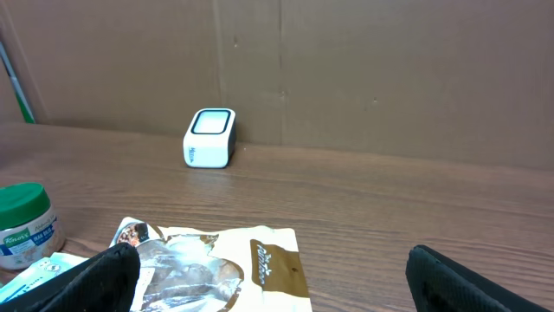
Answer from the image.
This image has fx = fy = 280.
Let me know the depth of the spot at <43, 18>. 70.6 centimeters.
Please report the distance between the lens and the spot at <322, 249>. 35.4 centimeters.
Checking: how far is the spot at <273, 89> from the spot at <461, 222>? 41.6 centimeters.
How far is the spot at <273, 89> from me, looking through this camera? 61.0 centimeters.
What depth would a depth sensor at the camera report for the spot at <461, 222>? 39.3 centimeters.
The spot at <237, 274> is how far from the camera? 28.9 centimeters.
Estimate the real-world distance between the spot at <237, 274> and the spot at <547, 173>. 59.1 centimeters.
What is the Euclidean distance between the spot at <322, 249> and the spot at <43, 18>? 87.0 centimeters.
